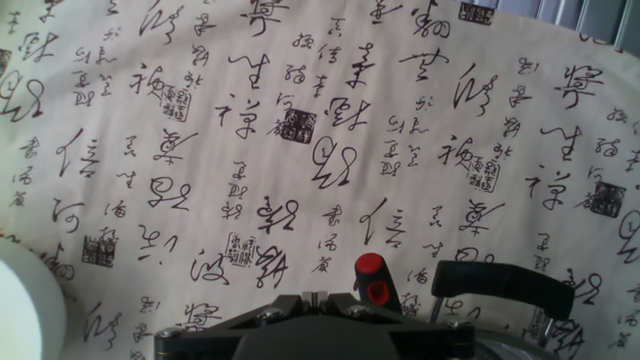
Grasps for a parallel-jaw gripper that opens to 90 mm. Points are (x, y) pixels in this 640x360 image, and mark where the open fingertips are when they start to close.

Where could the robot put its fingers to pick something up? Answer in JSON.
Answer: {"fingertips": [[489, 300], [502, 242]]}

